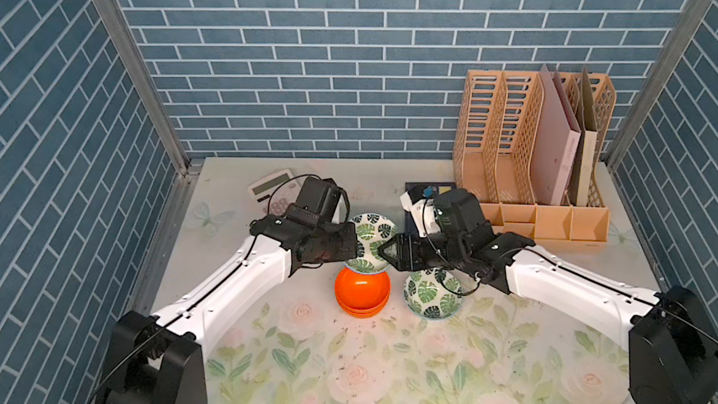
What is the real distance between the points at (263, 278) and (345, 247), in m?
0.239
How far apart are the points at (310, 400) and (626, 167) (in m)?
1.006
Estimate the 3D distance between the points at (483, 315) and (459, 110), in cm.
50.8
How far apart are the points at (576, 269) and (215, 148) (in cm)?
100.1
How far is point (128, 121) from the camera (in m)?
1.023
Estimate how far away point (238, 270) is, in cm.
53.7
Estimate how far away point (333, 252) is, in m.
0.756
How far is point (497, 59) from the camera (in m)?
1.033
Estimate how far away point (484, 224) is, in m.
0.685
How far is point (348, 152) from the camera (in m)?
1.248
